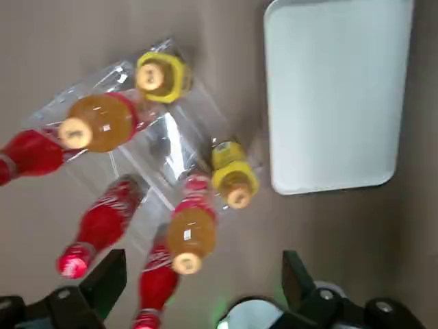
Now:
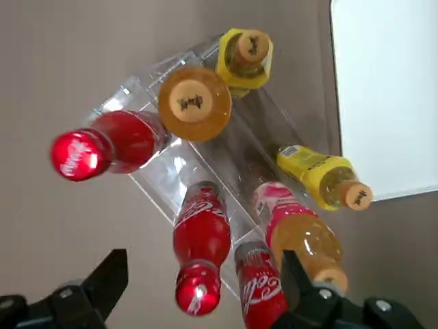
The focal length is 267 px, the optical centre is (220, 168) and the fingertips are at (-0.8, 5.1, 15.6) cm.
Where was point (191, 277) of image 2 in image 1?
[69, 253]
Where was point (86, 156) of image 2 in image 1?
out of view
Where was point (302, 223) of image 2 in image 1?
[190, 216]
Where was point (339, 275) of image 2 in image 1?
[194, 258]
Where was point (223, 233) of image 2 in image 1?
[112, 222]
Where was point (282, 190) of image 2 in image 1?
[199, 184]
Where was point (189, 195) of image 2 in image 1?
[111, 186]
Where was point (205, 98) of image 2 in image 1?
[85, 131]
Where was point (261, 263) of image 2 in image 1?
[162, 242]
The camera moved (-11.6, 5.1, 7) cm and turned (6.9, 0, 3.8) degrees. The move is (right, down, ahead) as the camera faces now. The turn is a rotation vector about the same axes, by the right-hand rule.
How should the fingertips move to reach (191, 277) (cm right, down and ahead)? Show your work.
Match in image 1: (69, 253)
Lens distortion: small
With the camera's turn undone = (69, 253) rotated by (-6.9, 0, -3.8) degrees = (69, 301)
Disparity in x = 69 - 191 = -122 px
Pixels from centre = 69 - 220 = -151 px
Depth = (focal length · move right - pixels from centre · move ahead) / disparity = (267 · (-11.6) - (-151) · 7) / (-122) = (-3097.2 - (-1057)) / (-122) = -2040.2 / (-122) = 16.7 cm
Right of the camera = (x - centre x) · depth / focal length = (191 - 220) · 16.7 / 267 = -1.8 cm
Down from the camera = (y - centre y) · depth / focal length = (277 - 168) · 16.7 / 267 = 6.8 cm
Offset = (right, down, depth) - fingertips = (-1.8, 6.8, 16.7) - (-0.8, 5.1, 15.6) = (-1.0, 1.7, 1.1) cm
Would the fingertips close on that exact spot? no
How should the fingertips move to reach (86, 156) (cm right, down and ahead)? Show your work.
Match in image 1: out of view, so can't triangulate
Estimated depth ≈ 13.9 cm
Right of the camera = (x - centre x) · depth / focal length = (86 - 220) · 13.9 / 267 = -7.0 cm
Down from the camera = (y - centre y) · depth / focal length = (156 - 168) · 13.9 / 267 = -0.6 cm
Offset = (right, down, depth) - fingertips = (-7.0, -0.6, 13.9) - (-0.8, 5.1, 15.6) = (-6.2, -5.7, -1.7) cm
Would the fingertips close on that exact spot? no
